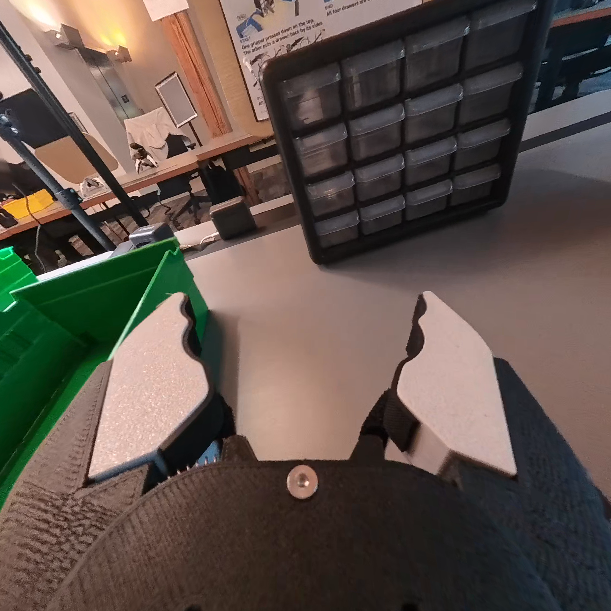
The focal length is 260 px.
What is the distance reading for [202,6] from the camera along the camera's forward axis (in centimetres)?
36.4

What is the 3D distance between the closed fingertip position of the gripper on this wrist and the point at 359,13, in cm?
48.5

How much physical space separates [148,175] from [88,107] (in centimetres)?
355.1

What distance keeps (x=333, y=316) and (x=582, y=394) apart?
19.4 cm

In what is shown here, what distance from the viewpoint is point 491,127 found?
28.2 cm

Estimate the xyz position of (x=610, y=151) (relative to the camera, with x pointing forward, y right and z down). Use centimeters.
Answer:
(37.9, 45.0, -22.7)

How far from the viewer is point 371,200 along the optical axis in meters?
0.317

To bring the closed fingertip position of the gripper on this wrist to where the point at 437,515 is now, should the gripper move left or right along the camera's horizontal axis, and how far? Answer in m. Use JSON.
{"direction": "right", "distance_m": 0.024}

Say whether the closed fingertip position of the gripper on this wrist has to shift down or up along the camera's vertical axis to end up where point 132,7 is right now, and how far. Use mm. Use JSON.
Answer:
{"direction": "up", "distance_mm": 4840}

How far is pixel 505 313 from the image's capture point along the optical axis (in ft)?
0.741

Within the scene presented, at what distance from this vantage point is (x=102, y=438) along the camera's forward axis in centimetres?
6.0

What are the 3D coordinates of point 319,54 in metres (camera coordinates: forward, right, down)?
(0.223, 0.012, -0.218)

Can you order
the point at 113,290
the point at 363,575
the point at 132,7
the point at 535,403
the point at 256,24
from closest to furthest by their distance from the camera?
the point at 363,575 < the point at 535,403 < the point at 113,290 < the point at 256,24 < the point at 132,7

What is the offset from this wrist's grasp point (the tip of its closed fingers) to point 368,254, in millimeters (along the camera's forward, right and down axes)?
(206, 86, -60)

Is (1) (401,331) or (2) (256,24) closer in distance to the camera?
(1) (401,331)

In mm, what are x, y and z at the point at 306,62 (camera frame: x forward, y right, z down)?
(225, 1, -213)

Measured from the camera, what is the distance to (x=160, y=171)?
1593 mm

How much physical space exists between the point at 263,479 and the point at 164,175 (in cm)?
184.3

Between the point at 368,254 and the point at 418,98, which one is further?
the point at 368,254

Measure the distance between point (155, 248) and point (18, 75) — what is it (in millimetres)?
5213

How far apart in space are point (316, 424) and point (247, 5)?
0.555m

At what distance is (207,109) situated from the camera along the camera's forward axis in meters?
2.167

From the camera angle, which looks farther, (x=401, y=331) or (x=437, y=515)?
(x=401, y=331)

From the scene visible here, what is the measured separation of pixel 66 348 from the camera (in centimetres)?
33.6

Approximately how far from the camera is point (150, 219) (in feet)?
11.536

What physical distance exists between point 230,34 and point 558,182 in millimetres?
515

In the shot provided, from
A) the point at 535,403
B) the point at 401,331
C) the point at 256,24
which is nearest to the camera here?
the point at 535,403
